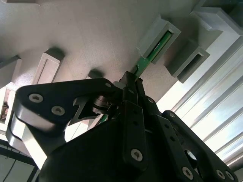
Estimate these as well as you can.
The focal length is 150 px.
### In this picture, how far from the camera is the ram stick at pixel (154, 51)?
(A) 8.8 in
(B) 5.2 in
B

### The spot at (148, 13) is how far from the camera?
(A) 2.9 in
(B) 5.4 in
B

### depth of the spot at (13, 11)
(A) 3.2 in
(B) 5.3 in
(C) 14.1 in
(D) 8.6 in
B

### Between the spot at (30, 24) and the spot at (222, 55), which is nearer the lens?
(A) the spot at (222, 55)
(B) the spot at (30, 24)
B

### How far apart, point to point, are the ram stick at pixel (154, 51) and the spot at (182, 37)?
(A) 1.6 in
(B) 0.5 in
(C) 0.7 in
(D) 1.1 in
A

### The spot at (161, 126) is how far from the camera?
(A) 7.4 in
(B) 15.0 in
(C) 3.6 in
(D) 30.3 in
C

